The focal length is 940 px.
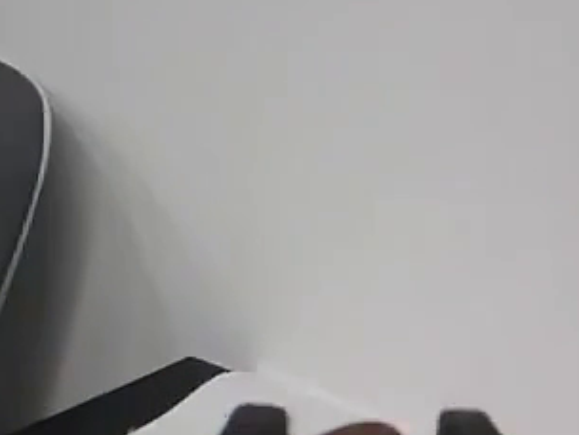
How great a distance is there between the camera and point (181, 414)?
0.79m

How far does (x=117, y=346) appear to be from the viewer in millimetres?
1003

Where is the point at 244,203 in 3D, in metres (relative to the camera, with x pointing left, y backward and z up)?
(0.041, -0.861, 0.013)

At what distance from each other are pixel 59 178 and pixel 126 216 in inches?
3.62

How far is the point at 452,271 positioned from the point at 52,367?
20.52 inches

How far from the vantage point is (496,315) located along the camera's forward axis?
0.73 metres

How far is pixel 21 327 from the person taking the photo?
1.07 m

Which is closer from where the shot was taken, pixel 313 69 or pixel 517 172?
pixel 517 172

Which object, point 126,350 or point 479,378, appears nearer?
point 479,378

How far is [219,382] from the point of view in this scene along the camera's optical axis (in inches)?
33.48

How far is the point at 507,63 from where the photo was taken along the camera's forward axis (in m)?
0.68

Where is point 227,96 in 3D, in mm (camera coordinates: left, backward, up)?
(54, -838, 107)

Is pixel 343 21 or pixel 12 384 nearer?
pixel 343 21

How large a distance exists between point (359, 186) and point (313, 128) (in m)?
0.06

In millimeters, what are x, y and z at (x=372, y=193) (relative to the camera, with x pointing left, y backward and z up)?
(-68, -772, 20)

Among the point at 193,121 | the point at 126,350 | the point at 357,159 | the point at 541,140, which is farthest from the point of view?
the point at 126,350

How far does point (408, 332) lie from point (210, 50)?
0.989 ft

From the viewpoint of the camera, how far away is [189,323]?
0.94m

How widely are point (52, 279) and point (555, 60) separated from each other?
608 mm

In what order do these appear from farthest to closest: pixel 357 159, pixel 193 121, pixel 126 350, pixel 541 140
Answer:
pixel 126 350, pixel 193 121, pixel 357 159, pixel 541 140

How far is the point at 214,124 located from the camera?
85.7 centimetres

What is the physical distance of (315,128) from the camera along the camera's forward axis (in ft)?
2.60

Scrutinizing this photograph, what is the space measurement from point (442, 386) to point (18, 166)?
1.459 feet
